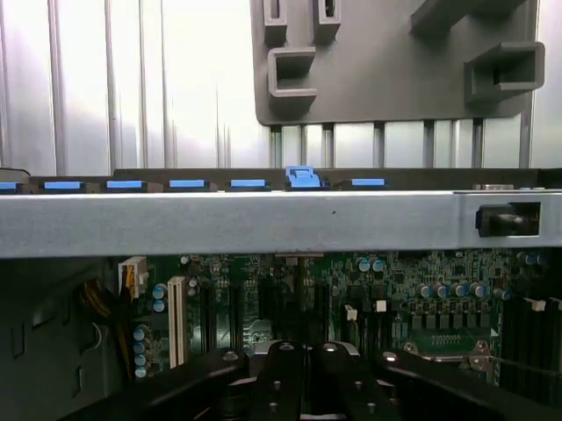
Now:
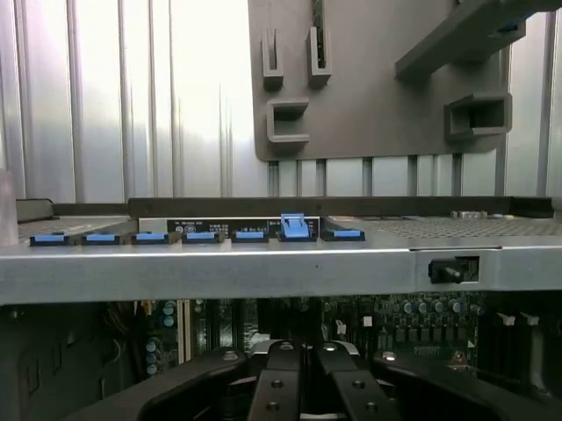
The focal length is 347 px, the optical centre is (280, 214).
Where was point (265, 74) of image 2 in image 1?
[266, 23]
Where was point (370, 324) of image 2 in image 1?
[383, 309]
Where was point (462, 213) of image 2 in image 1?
[486, 186]
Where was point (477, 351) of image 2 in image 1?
[501, 340]
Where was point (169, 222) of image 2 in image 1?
hidden
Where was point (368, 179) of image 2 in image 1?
[379, 150]
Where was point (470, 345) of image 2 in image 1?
[493, 333]
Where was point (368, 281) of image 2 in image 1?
[400, 233]
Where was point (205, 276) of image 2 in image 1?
[190, 225]
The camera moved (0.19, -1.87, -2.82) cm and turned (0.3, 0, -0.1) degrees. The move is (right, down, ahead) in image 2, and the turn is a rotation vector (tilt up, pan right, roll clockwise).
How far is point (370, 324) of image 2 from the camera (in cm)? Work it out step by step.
Match in image 1: (383, 309)
Lens distortion: small
Without the rotation = (383, 309) rotated by (-0.3, 0, 0.1) degrees = (383, 311)
Disparity in x = 383 - 370 = 13 px
Pixels from centre = 383 - 280 = 103 px
Depth = (focal length * move right - pixels from centre * move ahead) / disparity = (347 * 0.19 - 103 * (-2.82)) / 13 = (65.93 - (-290.46)) / 13 = 356.39 / 13 = 27.4 cm
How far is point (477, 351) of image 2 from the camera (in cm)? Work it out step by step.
Match in image 1: (501, 340)
Lens distortion: small
Without the rotation = (501, 340) rotated by (-0.3, 0, 0.1) degrees = (501, 342)
Disparity in x = 501 - 477 = 24 px
Pixels from centre = 501 - 280 = 221 px
Depth = (focal length * move right - pixels from centre * move ahead) / disparity = (347 * 0.19 - 221 * (-2.82)) / 24 = (65.93 - (-623.22)) / 24 = 689.15 / 24 = 28.7 cm
